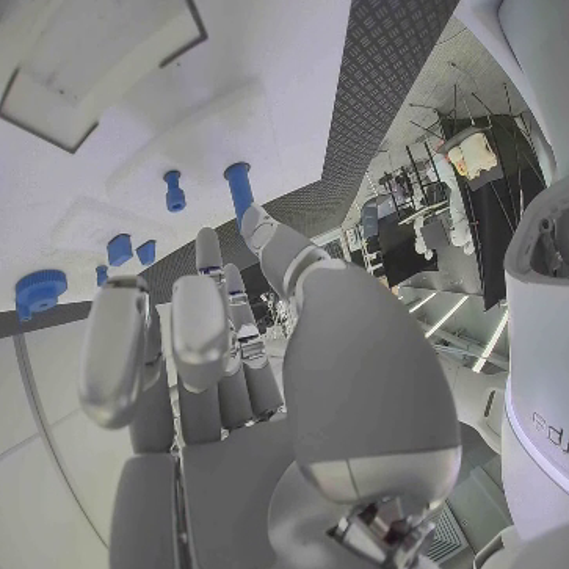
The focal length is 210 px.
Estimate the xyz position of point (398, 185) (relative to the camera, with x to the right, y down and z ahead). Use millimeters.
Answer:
(1331, -940, 2157)

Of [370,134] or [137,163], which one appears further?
[370,134]

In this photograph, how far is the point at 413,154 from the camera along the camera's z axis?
2.031 m

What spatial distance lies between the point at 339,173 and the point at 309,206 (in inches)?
3.46

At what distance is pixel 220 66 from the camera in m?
0.077

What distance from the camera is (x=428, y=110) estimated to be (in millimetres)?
1326

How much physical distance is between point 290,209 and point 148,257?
0.210 m

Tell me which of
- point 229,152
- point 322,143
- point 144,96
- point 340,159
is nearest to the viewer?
point 144,96

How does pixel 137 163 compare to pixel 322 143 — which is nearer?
pixel 137 163

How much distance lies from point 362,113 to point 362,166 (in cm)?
12.3

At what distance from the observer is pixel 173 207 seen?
0.126 meters

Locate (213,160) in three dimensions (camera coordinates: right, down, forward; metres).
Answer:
(-0.050, -0.071, 0.137)

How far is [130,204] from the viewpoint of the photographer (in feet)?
0.431

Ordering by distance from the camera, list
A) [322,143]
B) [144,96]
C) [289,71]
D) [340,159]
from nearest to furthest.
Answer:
[144,96]
[289,71]
[322,143]
[340,159]

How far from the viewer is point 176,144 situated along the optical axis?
10.6cm

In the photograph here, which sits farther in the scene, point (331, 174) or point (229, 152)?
point (331, 174)

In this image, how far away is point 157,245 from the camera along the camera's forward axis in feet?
0.718

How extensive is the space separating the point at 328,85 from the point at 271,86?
4.0 cm

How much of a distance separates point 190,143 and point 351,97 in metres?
0.118

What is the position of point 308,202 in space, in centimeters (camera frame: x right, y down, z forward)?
(3.7, -10.3, 32.3)

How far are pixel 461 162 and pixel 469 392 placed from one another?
1.684 meters

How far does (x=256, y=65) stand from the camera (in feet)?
0.277

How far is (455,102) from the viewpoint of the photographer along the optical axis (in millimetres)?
1211
